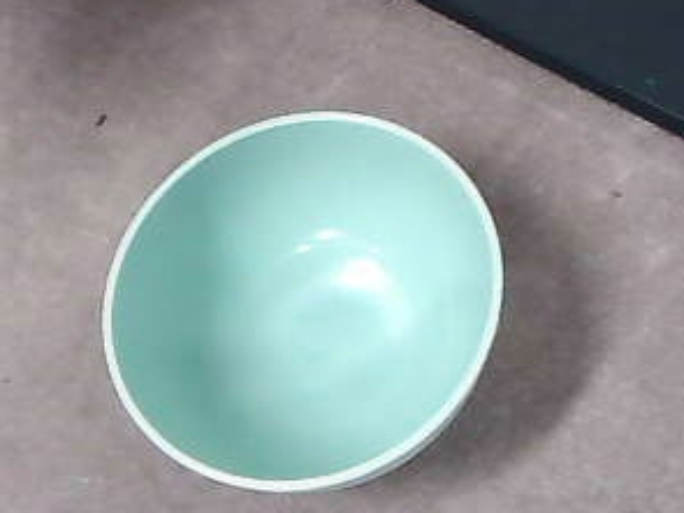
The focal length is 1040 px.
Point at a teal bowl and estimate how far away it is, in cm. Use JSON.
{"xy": [302, 293], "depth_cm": 35.9}
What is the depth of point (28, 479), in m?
0.372
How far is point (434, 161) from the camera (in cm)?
30.9
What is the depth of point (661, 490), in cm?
30.9
